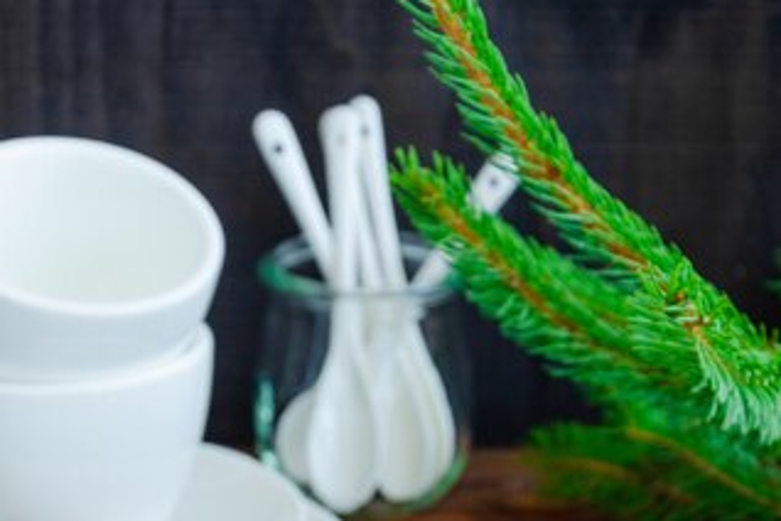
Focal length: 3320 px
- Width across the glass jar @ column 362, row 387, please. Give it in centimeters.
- Probably around 6.7 cm.
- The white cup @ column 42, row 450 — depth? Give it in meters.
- I'd say 0.918 m.
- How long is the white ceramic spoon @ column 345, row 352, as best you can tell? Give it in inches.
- Roughly 4.9 in.
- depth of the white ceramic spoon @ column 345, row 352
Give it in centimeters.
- Looks like 101.0 cm.
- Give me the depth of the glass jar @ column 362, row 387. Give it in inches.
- Its depth is about 39.9 in.
